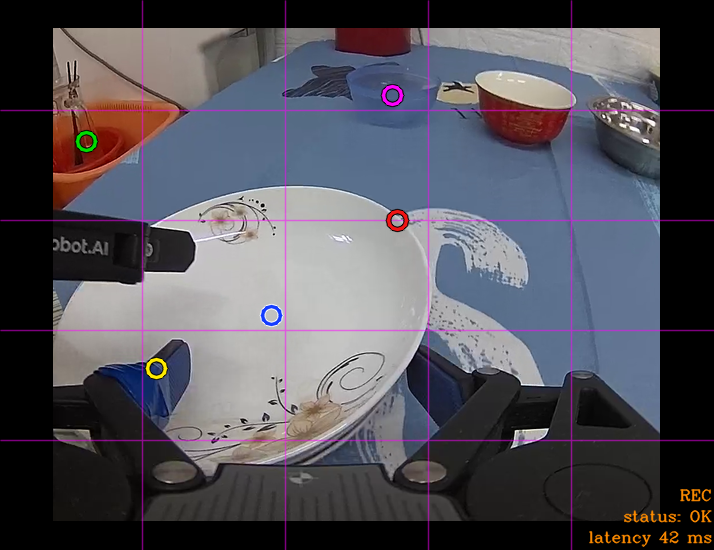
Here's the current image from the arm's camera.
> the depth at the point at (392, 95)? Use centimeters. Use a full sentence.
The camera sees the point at (392, 95) at a depth of 39.4 cm.
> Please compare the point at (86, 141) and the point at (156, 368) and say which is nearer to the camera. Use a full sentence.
Weighing the point at (86, 141) against the point at (156, 368) for camera distance, the nearer is the point at (156, 368).
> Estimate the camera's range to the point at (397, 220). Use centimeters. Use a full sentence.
The estimated depth of the point at (397, 220) from the camera is 18.4 cm.
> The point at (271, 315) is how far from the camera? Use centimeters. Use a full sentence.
Looking through the camera, the point at (271, 315) is about 19.0 cm away.
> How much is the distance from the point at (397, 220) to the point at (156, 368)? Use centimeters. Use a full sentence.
The vector from the point at (397, 220) to the point at (156, 368) has a length of 11.9 cm.
